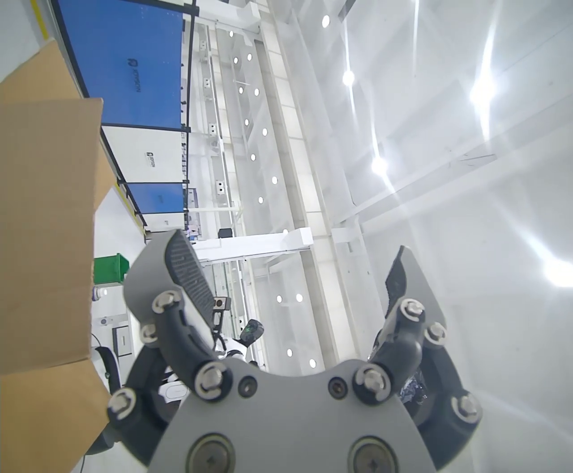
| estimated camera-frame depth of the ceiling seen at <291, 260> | 6.68 m |
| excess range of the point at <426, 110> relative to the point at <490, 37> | 1.01 m |
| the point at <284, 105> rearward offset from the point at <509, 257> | 3.24 m |
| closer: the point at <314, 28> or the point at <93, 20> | The point at <93, 20> |
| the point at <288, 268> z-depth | 6.70 m |
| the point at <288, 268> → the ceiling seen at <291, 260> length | 0.28 m |
